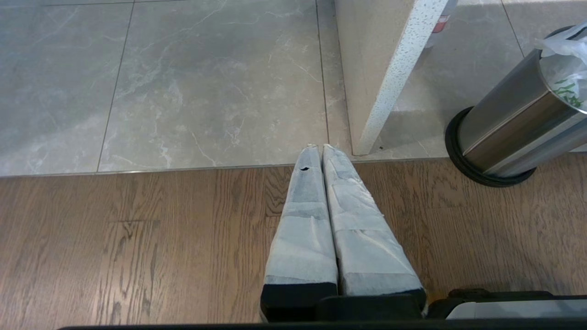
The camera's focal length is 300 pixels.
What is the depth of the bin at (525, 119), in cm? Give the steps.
True size ~ 18.9 cm
Endpoints: (496, 85), (556, 155)
Apparent size = sqrt((556 - 496)**2 + (155 - 85)**2) = 92 px
Depth = focal length * true size / apparent size = 300 * 18.9 / 92 = 61.6 cm
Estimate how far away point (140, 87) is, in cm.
90.8
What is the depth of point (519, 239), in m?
0.723
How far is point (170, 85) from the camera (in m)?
0.911
